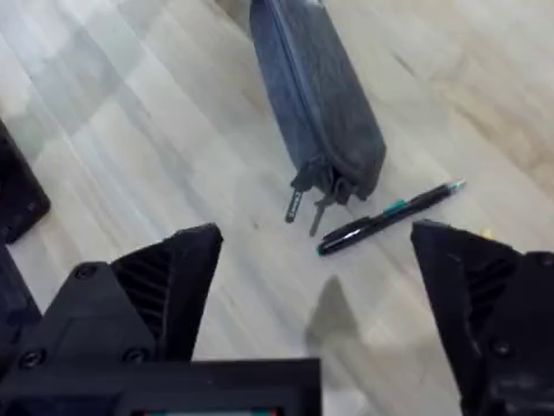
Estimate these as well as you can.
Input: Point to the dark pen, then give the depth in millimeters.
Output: 389,216, 367 millimeters
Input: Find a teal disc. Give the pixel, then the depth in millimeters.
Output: no teal disc in view
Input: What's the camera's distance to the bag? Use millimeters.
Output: 319 millimeters
